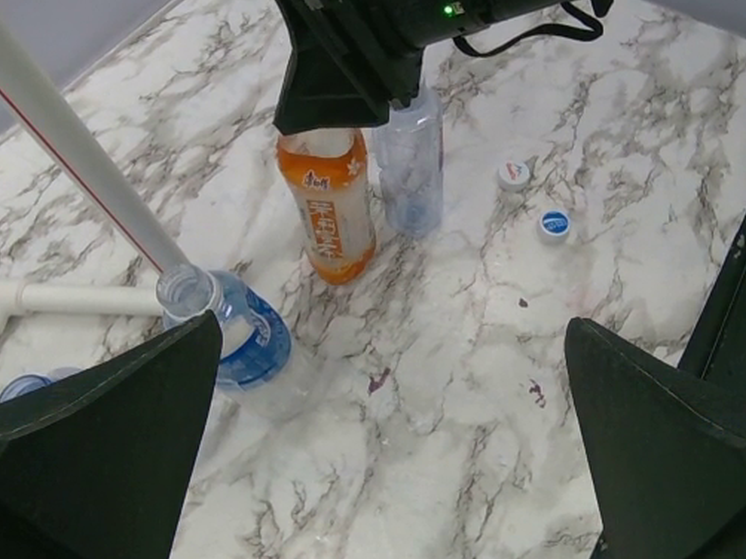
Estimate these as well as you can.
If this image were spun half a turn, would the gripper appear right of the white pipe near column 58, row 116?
No.
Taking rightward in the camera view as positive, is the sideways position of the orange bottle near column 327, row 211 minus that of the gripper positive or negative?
Negative.
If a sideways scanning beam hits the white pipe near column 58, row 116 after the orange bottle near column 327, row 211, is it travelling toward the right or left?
Left.
